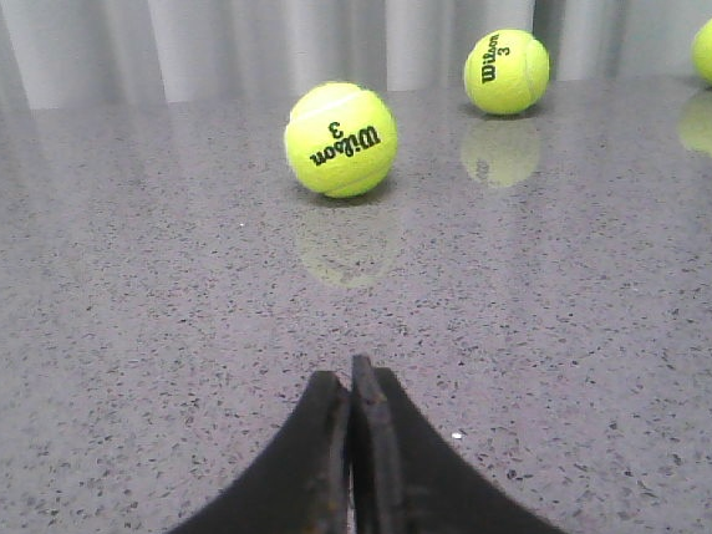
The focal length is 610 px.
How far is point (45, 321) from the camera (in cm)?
27.3
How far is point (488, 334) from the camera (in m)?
0.243
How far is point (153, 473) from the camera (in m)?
0.191
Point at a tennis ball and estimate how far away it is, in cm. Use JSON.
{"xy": [341, 140], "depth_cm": 34.3}
